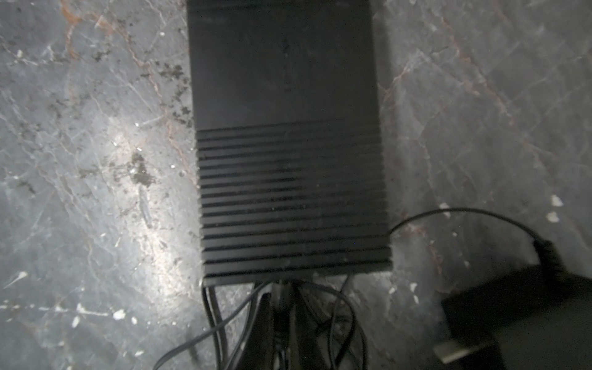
In the photo, does the black power adapter at <512, 320> appear to the left of the hand? Yes or no? No
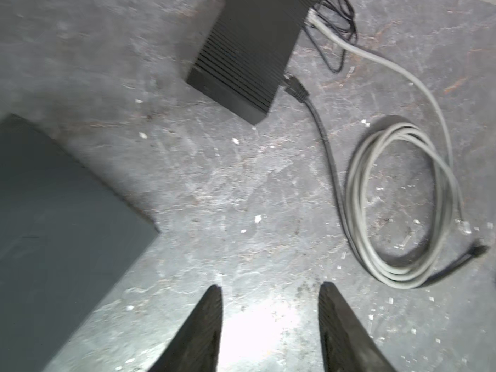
In the photo, does the flat dark slab at <24, 239> appear to the left of the hand? Yes or no? Yes
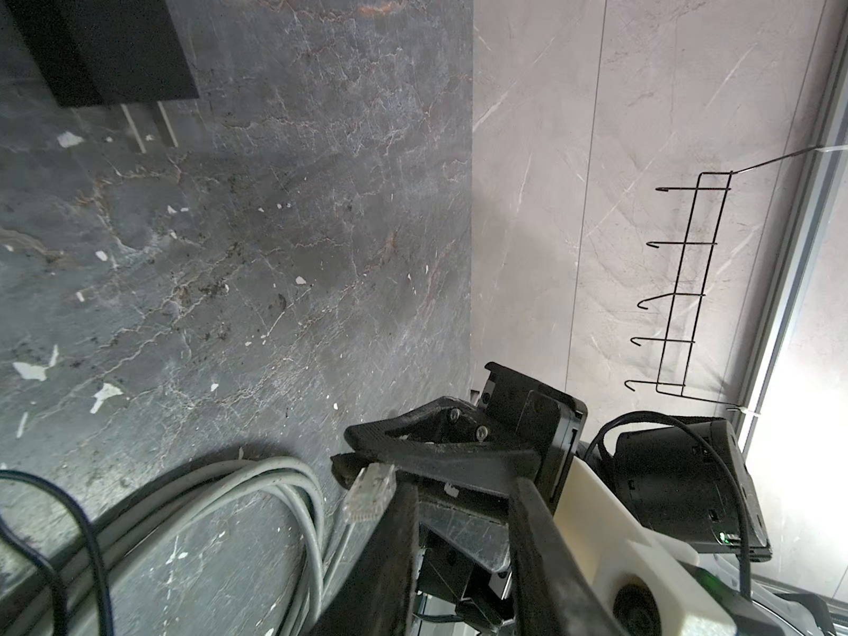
In the photo, does the plug at <369, 491> appear to the left of the hand? Yes or no? Yes
